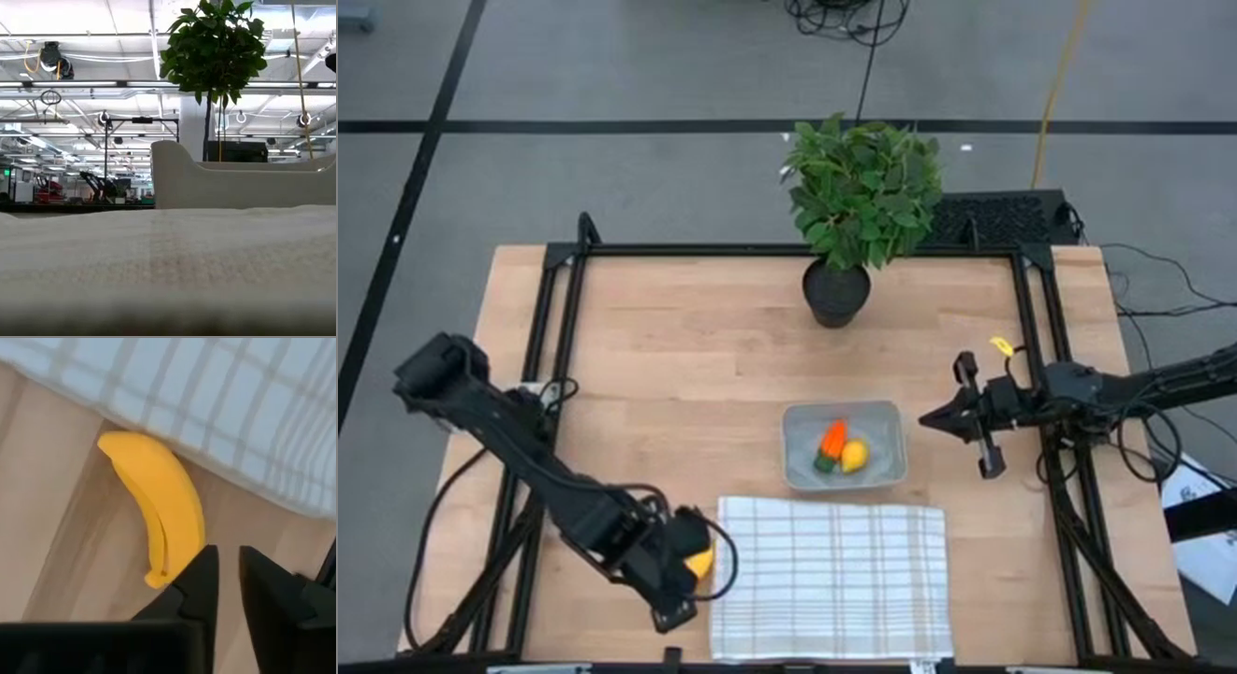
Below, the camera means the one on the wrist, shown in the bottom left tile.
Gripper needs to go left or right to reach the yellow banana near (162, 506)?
For the yellow banana near (162, 506), it's left.

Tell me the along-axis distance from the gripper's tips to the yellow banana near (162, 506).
Still 0.061 m.

